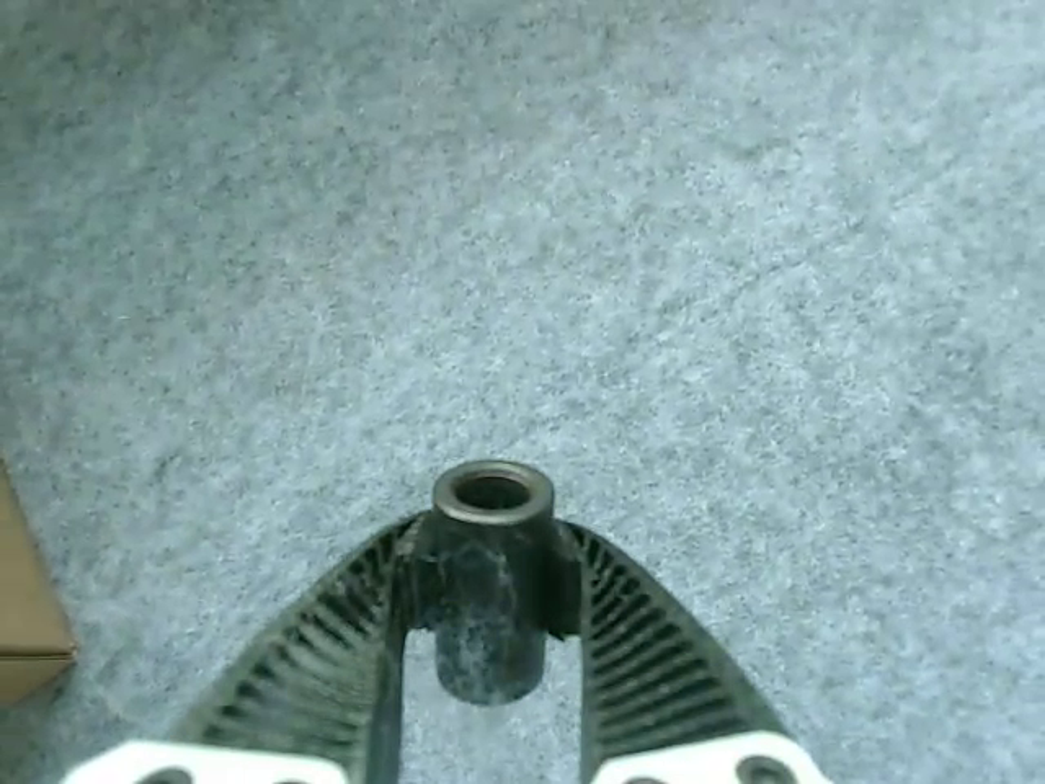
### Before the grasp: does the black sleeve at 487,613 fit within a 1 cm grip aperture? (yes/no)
No

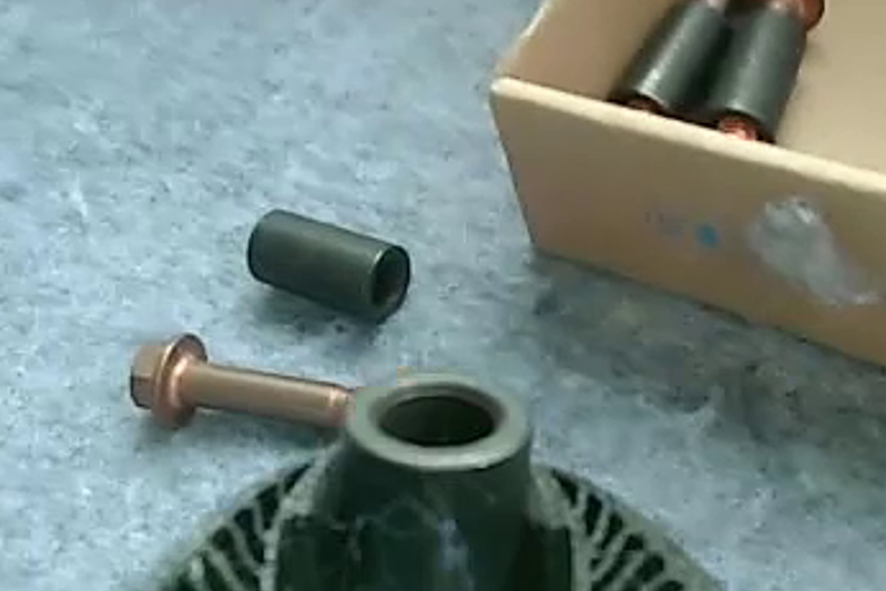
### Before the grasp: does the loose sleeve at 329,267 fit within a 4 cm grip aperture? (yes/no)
Yes

